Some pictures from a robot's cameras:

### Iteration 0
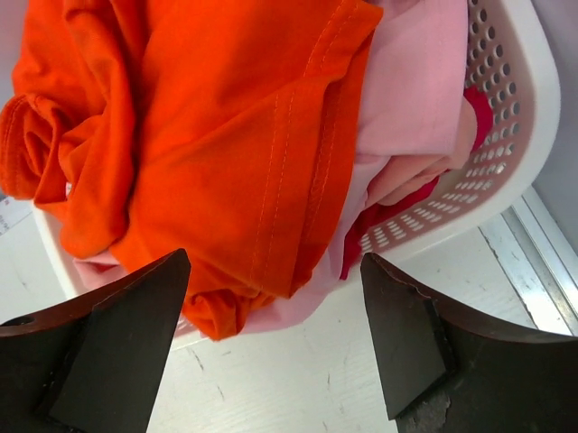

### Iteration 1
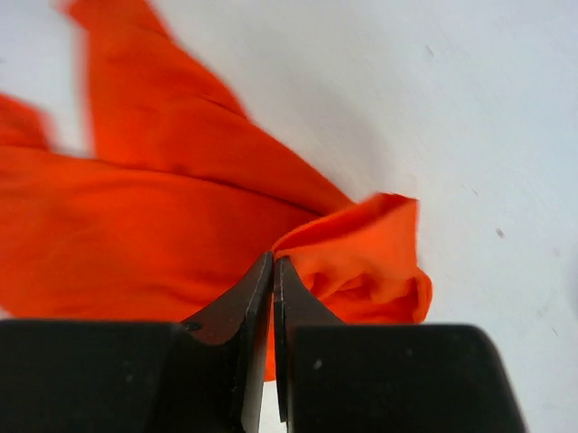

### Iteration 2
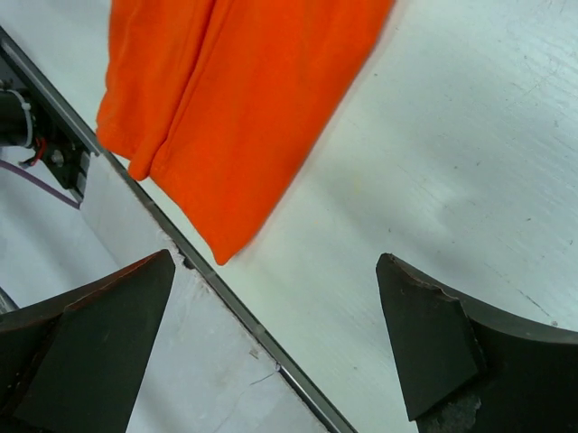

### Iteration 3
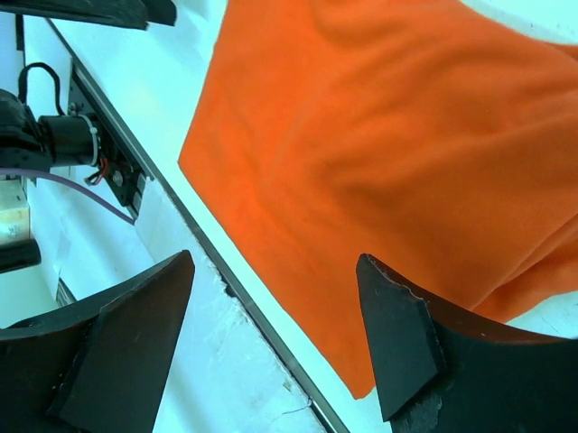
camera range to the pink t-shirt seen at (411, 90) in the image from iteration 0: 172 mm
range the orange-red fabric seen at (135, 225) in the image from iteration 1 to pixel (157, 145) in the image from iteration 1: 77 mm
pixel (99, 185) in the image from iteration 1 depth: 319 mm
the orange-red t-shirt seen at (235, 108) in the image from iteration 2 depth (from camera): 243 mm
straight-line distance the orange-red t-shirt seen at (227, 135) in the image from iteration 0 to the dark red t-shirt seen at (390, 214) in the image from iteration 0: 143 mm
